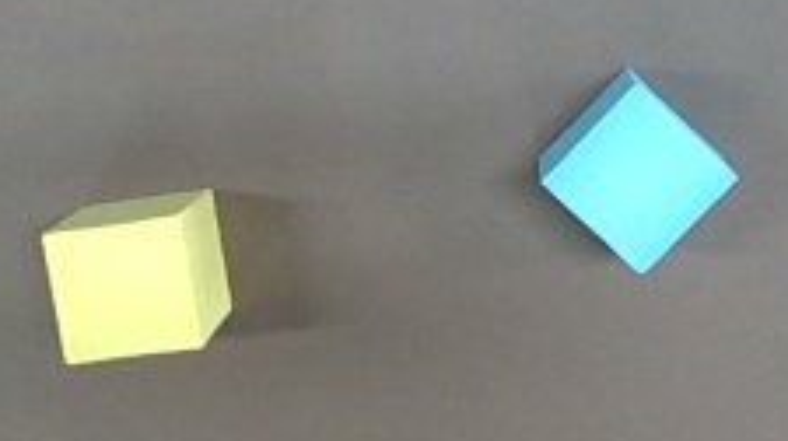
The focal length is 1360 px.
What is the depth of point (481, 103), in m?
0.63
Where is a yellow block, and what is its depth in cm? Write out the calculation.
Position in the image: (138, 274)
Endpoints: (53, 290), (223, 266)
Size in pixels = sqrt((223 - 53)^2 + (290 - 266)^2) = 172 px
Physical size ≈ 7.5 cm
Distance from the camera = focal length * physical size / size in pixels = 1360 * 7.5 / 172 = 59.3 cm
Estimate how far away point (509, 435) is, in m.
0.65
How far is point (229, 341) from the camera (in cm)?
65.3
